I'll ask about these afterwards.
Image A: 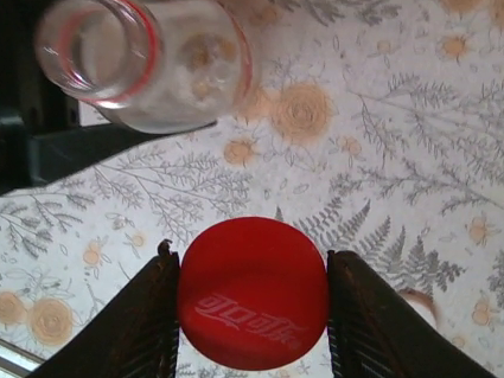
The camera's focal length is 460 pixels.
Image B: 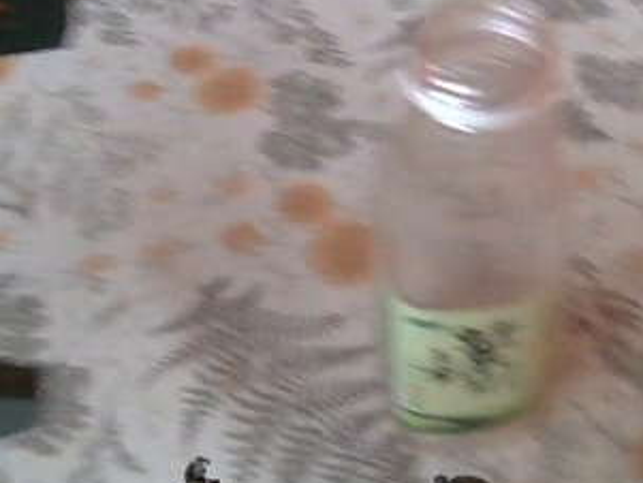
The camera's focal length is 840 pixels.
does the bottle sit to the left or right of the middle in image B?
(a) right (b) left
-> (a) right
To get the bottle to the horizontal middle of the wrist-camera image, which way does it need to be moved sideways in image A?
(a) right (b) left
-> (a) right
